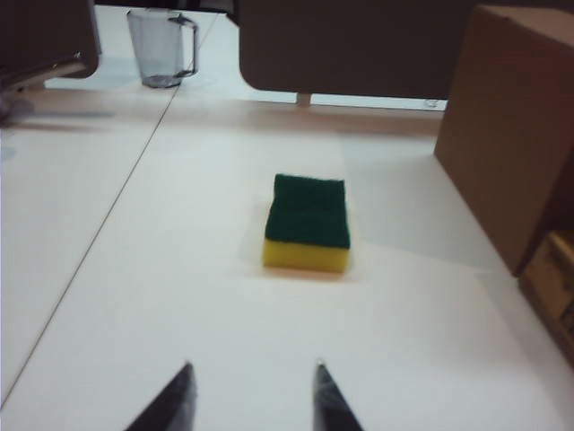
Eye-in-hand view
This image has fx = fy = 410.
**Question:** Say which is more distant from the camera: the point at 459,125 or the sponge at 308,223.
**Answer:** point at 459,125

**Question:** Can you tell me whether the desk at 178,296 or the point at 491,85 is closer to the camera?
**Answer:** desk at 178,296

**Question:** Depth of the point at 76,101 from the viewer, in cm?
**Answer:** 58.3

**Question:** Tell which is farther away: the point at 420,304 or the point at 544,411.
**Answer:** point at 420,304

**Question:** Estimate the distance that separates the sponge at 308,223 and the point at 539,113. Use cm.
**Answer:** 19.9

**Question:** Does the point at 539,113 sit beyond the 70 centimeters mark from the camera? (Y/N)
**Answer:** N

